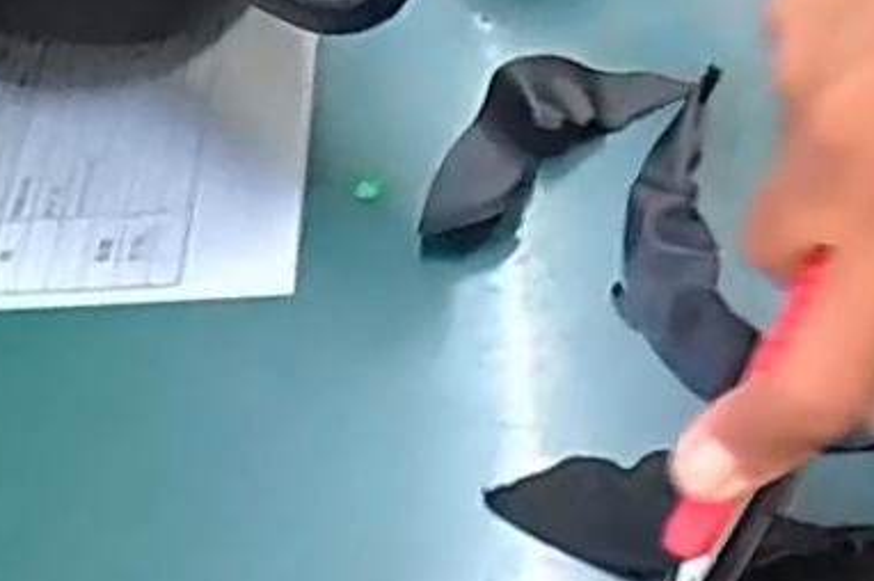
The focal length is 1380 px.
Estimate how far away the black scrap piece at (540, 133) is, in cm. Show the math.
Edge pixels: (427, 254), (682, 78)
True size ≈ 10.0 cm
Size in the image = √((682 - 427)² + (254 - 78)²) = 310 px
Depth = focal length × true size / size in the image = 1380 × 10.0 / 310 = 44.5 cm
